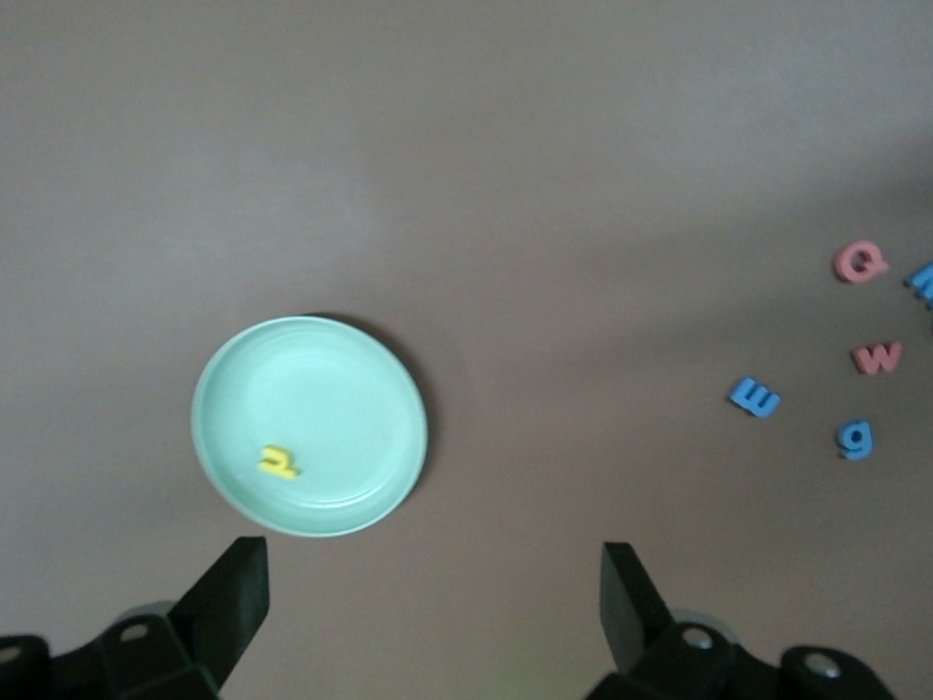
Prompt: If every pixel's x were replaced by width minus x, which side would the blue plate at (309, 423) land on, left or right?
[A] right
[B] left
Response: [A] right

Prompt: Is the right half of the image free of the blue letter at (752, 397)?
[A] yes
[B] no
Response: [B] no

